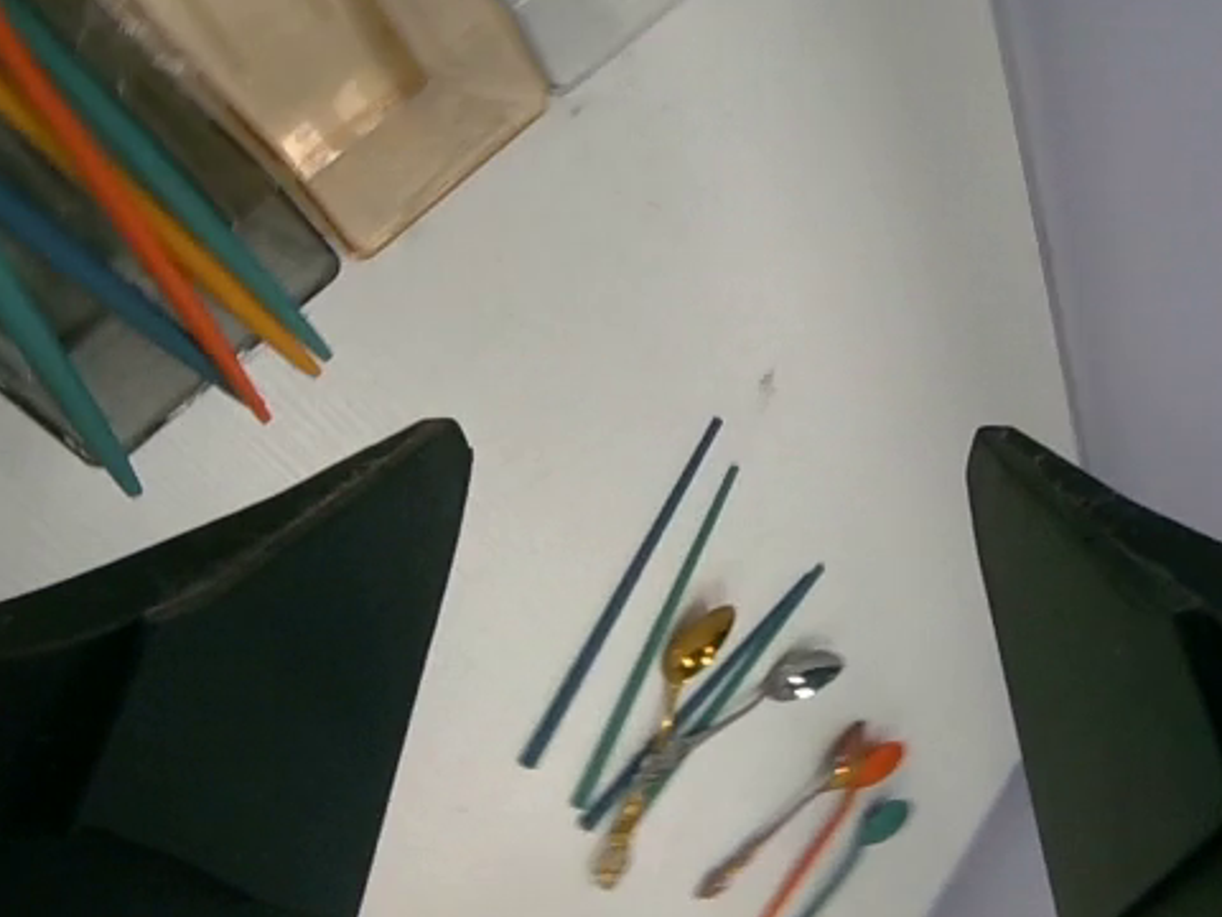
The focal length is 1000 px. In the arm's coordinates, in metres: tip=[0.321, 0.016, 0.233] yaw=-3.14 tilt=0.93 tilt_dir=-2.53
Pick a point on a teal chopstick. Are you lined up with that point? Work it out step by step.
Teal chopstick: at (92, 103)
Going straight down, the gripper lands at: (242, 213)
Gap right in the image ≈ -0.023 m
Gap up in the image ≈ 0.029 m
Image right, in the arm's axes = (cos(yaw), sin(yaw)) = (cos(-3.14), sin(-3.14)) = (-1.000, -0.002)
Image up, in the arm's axes = (-sin(yaw), cos(yaw)) = (0.002, -1.000)
Move = gap right × image right + gap up × image up = -0.023 × (-1.000, -0.002) + 0.029 × (0.002, -1.000) = (0.023, -0.029) m
Goal = tip + move = (0.321, 0.016) + (0.023, -0.029) = (0.344, -0.013) m
Distance to move = √(0.023² + (-0.029)²) = 0.037 m
Lined up (within 0.02 m)? 0.037 ≥ 0.02, so no
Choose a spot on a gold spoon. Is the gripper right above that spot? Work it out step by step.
Gold spoon: at (703, 632)
Going straight down, the gripper lands at: (242, 213)
Gap right in the image ≈ 0.192 m
Gap up in the image ≈ -0.274 m
Image right, in the arm's axes = (cos(yaw), sin(yaw)) = (cos(-3.14), sin(-3.14)) = (-1.000, -0.002)
Image up, in the arm's axes = (-sin(yaw), cos(yaw)) = (0.002, -1.000)
Move = gap right × image right + gap up × image up = 0.192 × (-1.000, -0.002) + (-0.274) × (0.002, -1.000) = (-0.193, 0.274) m
Goal = tip + move = (0.321, 0.016) + (-0.193, 0.274) = (0.128, 0.290) m
Distance to move = √((-0.193)² + 0.274²) = 0.335 m
Lined up (within 0.02 m)? 0.335 ≥ 0.02, so no
